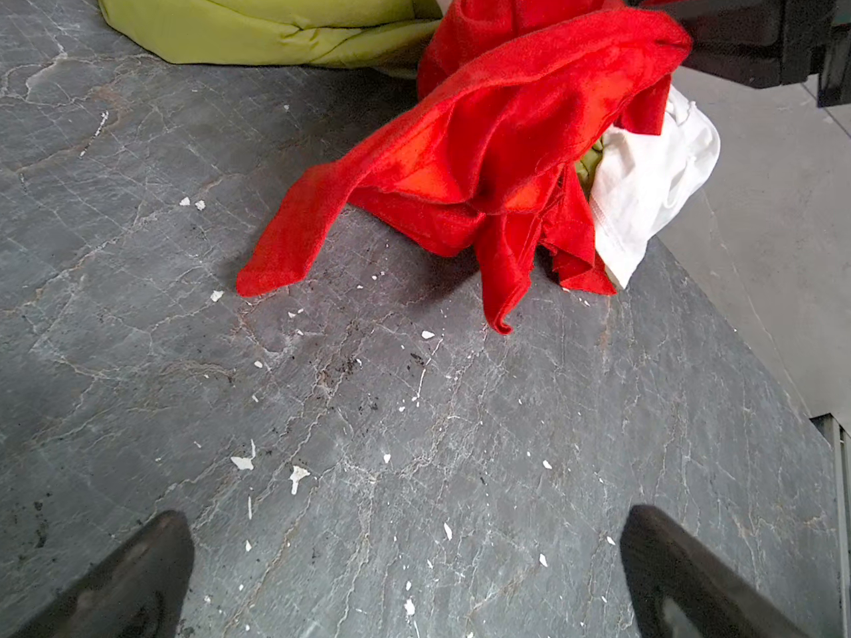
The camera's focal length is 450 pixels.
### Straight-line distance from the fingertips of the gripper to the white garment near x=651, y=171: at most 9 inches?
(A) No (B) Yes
A

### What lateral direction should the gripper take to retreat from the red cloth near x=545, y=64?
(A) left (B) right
A

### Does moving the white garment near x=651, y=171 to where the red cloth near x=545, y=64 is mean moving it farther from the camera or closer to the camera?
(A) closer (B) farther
A

